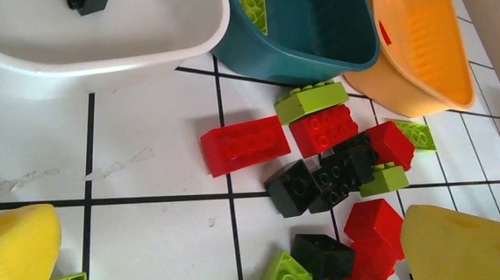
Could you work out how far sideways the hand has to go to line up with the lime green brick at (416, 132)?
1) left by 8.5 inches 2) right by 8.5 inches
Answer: 2
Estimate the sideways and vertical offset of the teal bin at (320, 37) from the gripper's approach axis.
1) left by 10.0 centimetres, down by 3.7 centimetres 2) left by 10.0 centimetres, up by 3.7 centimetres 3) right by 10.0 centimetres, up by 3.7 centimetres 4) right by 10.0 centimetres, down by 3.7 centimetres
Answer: 4
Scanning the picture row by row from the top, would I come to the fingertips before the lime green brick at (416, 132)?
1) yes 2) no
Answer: 2
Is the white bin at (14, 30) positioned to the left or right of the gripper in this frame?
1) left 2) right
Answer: 1
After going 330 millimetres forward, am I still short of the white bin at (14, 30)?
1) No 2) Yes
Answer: 1
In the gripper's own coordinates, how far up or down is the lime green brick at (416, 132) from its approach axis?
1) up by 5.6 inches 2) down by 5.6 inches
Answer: 2
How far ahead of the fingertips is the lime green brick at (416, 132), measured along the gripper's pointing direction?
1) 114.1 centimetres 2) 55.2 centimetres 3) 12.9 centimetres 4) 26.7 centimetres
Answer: 4
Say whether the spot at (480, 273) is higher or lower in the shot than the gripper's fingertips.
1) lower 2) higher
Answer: 1
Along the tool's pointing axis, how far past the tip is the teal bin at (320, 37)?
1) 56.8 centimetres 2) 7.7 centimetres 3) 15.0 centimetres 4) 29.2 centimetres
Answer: 4
